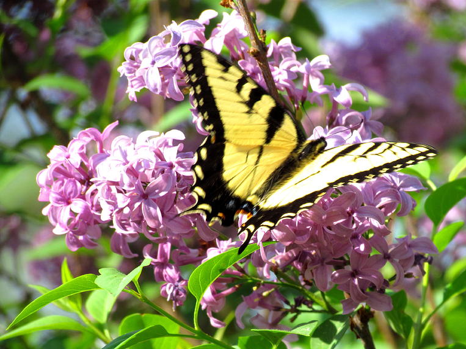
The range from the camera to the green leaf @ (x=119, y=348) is 0.28 m.
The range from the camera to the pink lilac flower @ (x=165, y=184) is 0.31 m.
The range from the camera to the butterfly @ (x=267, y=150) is 0.36 m.
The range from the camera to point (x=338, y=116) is 0.35 m.
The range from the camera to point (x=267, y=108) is 0.34 m.
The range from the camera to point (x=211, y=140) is 0.34 m.
